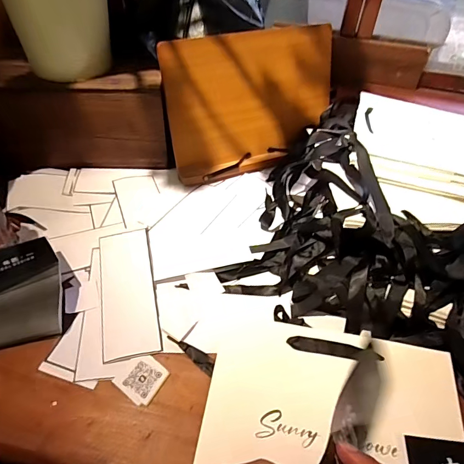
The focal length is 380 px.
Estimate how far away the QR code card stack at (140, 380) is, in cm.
44.8
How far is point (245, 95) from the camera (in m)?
0.671
